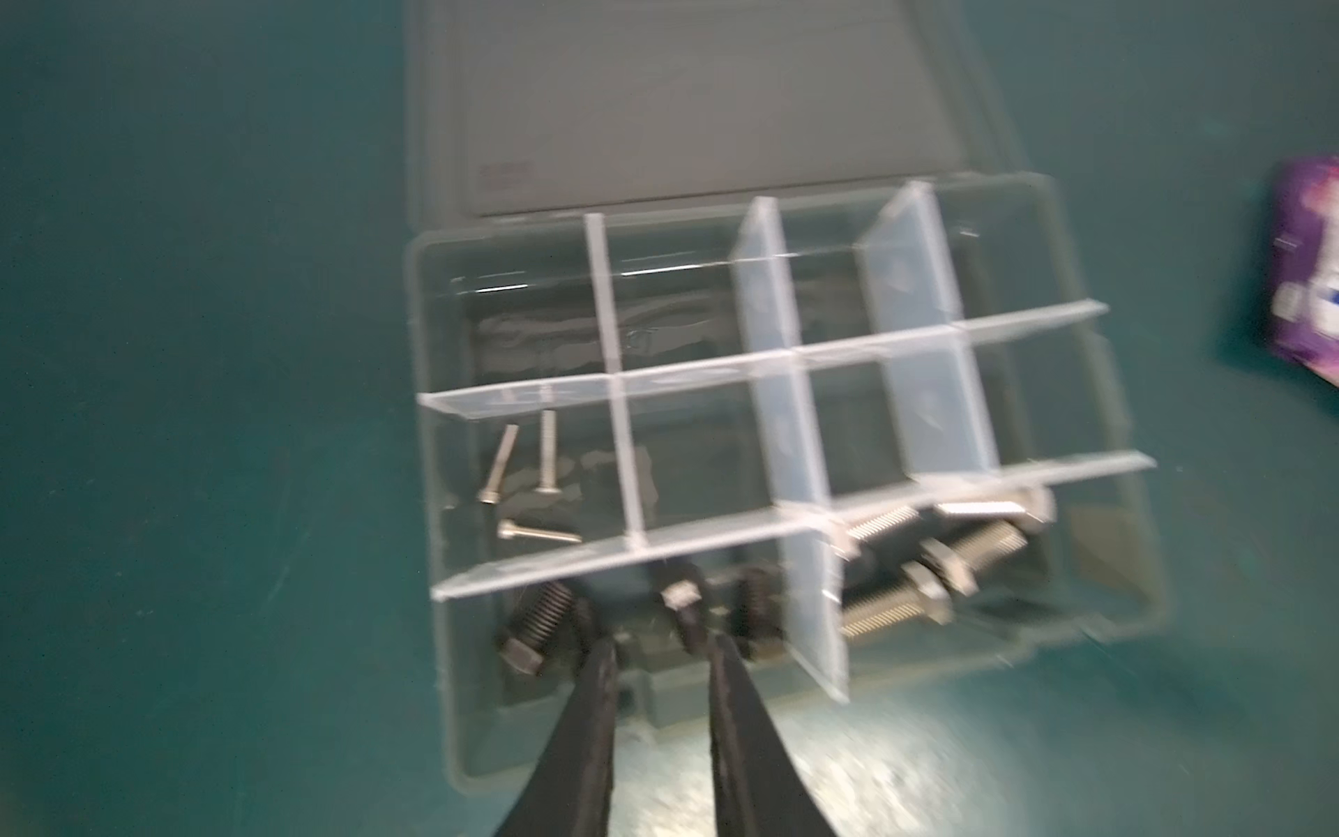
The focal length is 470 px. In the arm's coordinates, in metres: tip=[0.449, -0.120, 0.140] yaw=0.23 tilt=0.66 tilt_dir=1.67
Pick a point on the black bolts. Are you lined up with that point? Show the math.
Black bolts: at (540, 615)
Going straight down, the gripper lands at: (630, 576)
Offset right in the image ≈ -0.038 m
Offset up in the image ≈ -0.013 m
Image right, in the arm's axes = (cos(yaw), sin(yaw)) = (cos(0.23), sin(0.23)) = (0.974, 0.228)
Image up, in the arm's axes = (-sin(yaw), cos(yaw)) = (-0.228, 0.974)
Move = offset right × image right + offset up × image up = -0.038 × (0.974, 0.228) + (-0.013) × (-0.228, 0.974) = (-0.034, -0.021) m
New position = tip + move = (0.449, -0.120) + (-0.034, -0.021) = (0.415, -0.141) m
Length of the move = √((-0.034)² + (-0.021)²) = 0.040 m
Lined up (within 0.02 m)? 0.040 ≥ 0.02, so no
